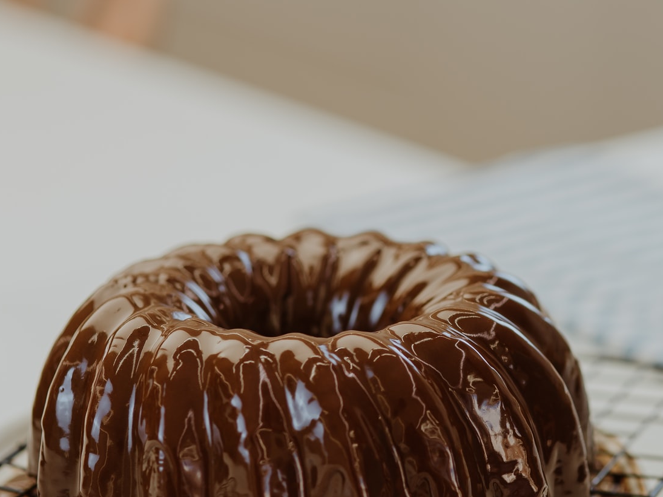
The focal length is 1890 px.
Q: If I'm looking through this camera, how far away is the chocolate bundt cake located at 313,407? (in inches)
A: 30.6
